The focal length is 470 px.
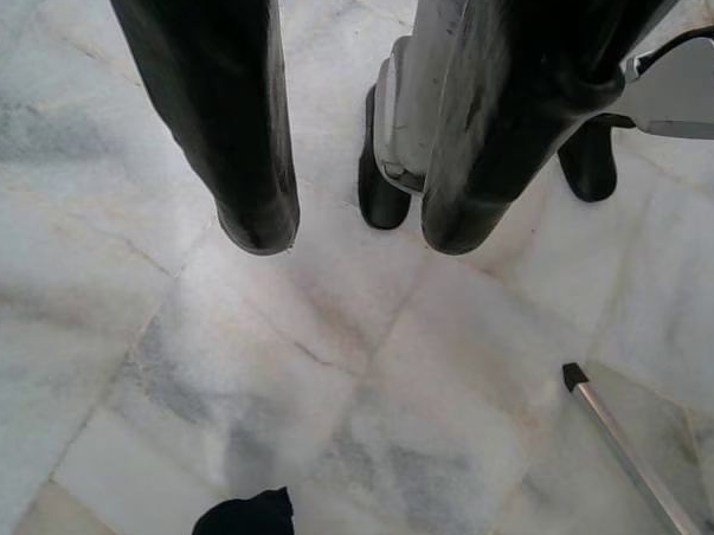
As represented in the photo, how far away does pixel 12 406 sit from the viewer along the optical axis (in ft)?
1.888

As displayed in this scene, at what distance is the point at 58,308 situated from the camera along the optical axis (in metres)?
0.580

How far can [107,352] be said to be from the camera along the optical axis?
0.586m

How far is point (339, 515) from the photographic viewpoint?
0.622m

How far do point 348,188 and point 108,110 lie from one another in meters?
0.315

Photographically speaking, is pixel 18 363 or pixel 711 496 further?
pixel 711 496

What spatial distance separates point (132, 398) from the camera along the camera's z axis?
1.936 feet

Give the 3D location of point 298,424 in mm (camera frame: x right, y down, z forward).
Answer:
(-76, 206, 614)

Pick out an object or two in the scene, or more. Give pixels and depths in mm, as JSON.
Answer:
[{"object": "pale veined floor tiles", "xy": [327, 398], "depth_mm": 618}]

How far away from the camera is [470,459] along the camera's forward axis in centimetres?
64.1

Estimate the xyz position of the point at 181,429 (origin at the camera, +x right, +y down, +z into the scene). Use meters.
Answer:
(-0.226, 0.208, 0.597)

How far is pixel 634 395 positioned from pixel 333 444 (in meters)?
0.430

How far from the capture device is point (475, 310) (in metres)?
0.637

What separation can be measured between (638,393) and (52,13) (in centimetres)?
92.3

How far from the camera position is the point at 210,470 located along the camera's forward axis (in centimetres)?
60.1

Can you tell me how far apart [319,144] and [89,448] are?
1.590 ft
